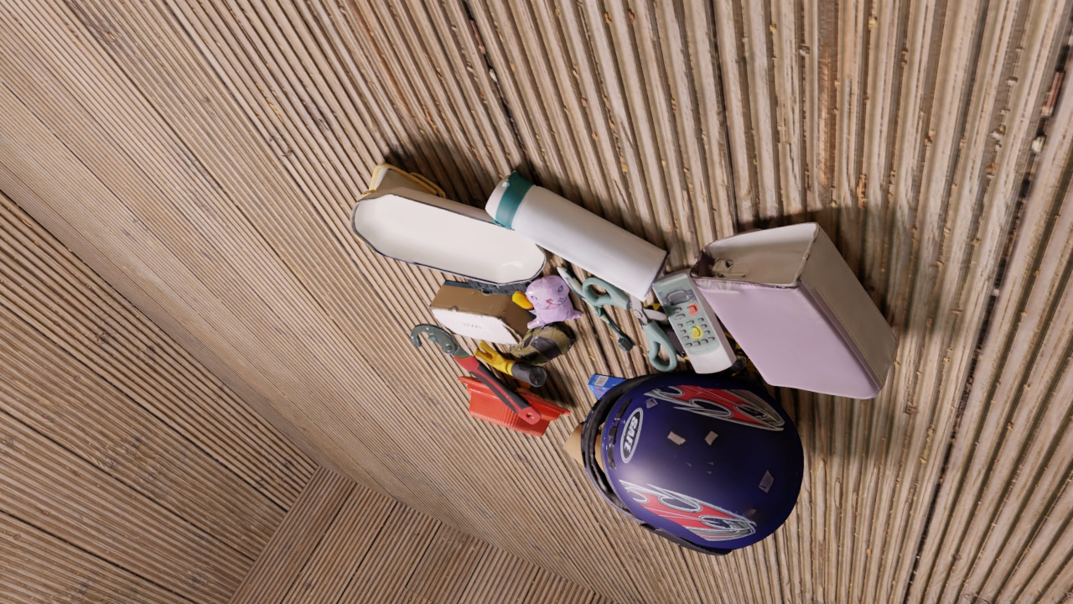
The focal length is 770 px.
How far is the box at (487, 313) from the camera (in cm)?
125.4
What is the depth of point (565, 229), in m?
0.893
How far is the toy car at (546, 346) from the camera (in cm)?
127.3
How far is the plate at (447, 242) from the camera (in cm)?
103.7
